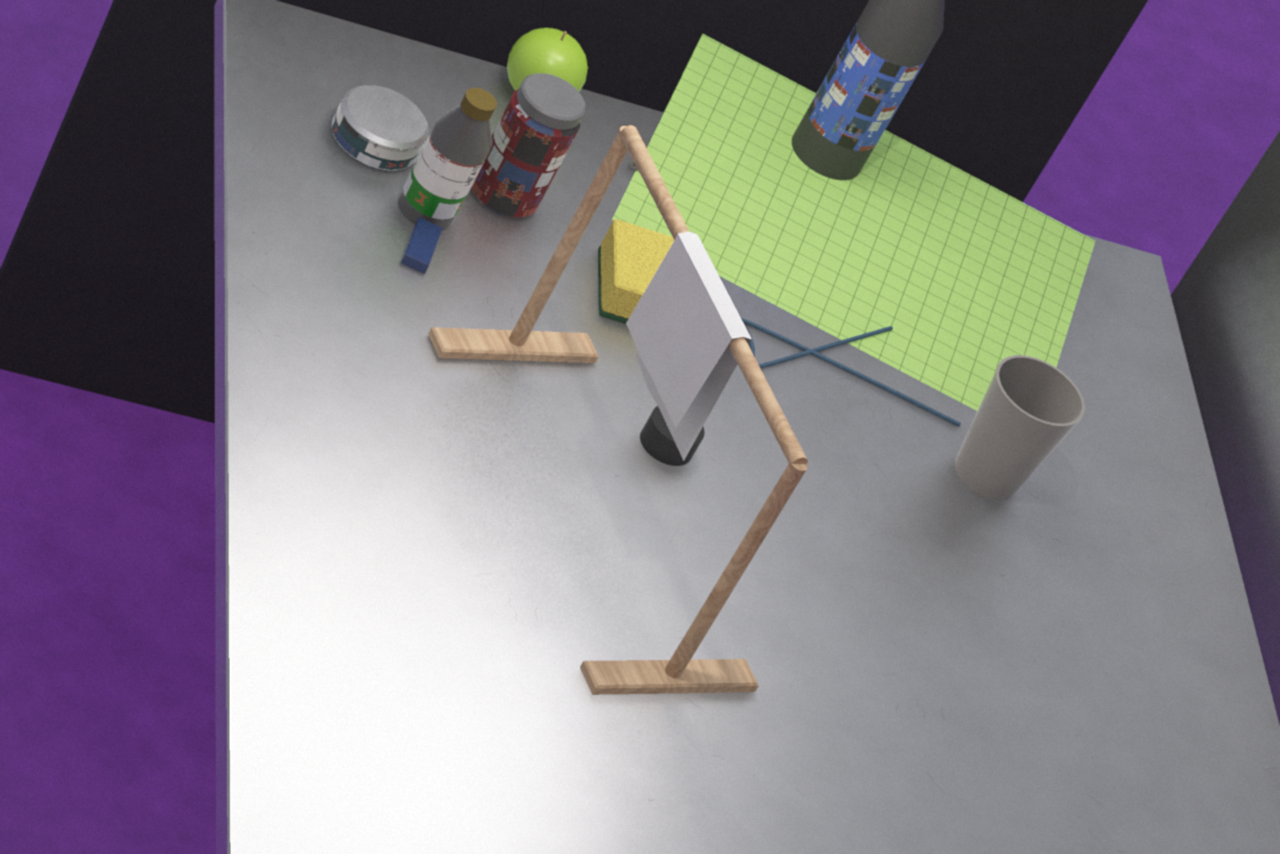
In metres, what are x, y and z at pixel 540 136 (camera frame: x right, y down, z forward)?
(-0.090, -0.262, 3.789)

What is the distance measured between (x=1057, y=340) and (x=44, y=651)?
1134 mm

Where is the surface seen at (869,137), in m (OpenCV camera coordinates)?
(0.224, -0.282, 4.087)

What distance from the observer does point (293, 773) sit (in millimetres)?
3239

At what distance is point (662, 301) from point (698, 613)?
263 millimetres

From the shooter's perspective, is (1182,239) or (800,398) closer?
(800,398)

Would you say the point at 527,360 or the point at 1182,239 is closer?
the point at 527,360

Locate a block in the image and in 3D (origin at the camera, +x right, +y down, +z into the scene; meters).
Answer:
(421, 245), at (-0.195, -0.162, 3.754)

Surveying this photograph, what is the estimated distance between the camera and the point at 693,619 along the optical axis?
356.0 cm

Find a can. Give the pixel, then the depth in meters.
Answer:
[380, 128], 3.815 meters

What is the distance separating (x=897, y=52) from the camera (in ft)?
13.168

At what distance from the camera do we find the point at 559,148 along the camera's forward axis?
380.5cm

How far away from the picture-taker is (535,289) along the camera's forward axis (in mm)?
3673

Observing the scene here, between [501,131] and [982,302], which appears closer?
[501,131]

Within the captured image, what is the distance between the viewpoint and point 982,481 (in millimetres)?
3837

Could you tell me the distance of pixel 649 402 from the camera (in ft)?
12.294

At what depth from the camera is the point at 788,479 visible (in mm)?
3333

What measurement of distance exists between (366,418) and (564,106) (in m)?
0.394

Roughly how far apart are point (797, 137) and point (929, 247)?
0.169 metres
